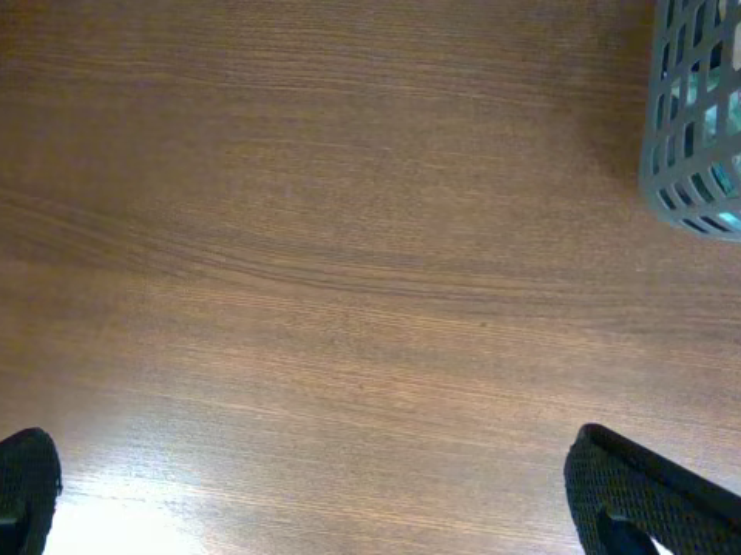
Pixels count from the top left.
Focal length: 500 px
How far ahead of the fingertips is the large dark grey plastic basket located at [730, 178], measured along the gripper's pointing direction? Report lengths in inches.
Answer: Still 7.0 in.
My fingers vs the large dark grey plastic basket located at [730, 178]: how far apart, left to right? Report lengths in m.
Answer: It comes to 0.205 m to the right.
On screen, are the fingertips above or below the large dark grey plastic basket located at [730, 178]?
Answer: In the 2D image, the fingertips are below the large dark grey plastic basket located at [730, 178].
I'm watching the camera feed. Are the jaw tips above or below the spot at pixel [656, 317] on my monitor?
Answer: The jaw tips appear below the spot at pixel [656, 317] in the image.
